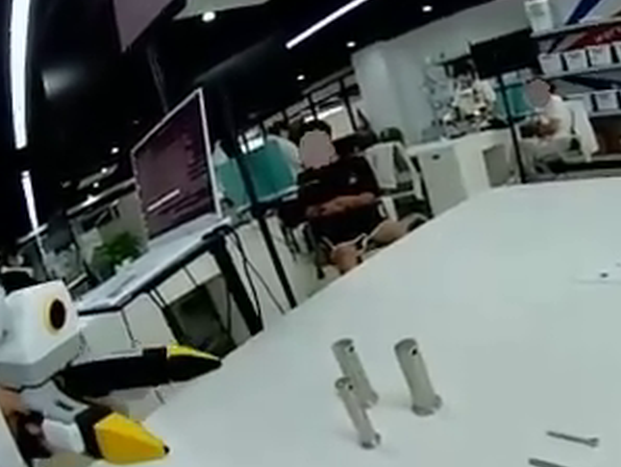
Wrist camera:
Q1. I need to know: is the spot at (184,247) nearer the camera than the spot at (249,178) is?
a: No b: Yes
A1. b: Yes

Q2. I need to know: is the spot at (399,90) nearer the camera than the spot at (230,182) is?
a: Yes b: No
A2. b: No

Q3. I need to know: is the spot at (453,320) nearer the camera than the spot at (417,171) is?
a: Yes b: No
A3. a: Yes

